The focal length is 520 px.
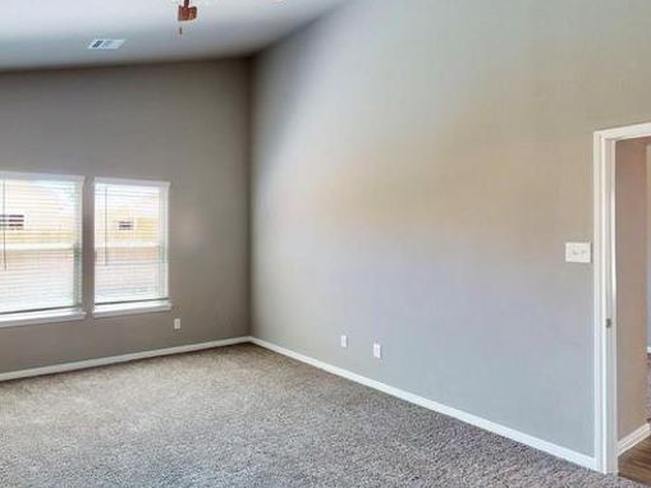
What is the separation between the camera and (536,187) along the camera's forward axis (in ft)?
12.0

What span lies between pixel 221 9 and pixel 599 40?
252cm

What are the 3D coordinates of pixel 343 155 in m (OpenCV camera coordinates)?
(0.11, -0.83, 4.94)

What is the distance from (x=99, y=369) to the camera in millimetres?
4716

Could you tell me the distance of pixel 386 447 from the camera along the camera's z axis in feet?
11.4

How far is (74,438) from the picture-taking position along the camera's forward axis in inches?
125

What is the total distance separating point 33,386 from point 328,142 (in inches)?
138

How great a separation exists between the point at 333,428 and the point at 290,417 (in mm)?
336

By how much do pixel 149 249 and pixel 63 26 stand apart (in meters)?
2.56

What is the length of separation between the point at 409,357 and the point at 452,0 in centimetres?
272

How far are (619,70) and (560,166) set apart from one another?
0.59 meters

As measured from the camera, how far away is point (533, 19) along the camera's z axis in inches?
142

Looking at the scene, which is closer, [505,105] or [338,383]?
[505,105]

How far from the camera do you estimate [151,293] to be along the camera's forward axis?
17.5 feet

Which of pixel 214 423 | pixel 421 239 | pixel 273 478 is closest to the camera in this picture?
pixel 273 478

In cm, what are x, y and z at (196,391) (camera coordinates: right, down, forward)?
(-112, 125, 428)

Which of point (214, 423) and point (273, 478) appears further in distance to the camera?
point (214, 423)

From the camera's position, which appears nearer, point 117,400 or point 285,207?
point 117,400

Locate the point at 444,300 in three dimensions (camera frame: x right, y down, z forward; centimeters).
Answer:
(82, 42, 418)

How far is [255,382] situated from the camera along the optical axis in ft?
15.2

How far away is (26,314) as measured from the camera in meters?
4.39

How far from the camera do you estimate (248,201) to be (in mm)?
6066

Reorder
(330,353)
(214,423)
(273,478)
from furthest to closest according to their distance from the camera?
1. (330,353)
2. (214,423)
3. (273,478)
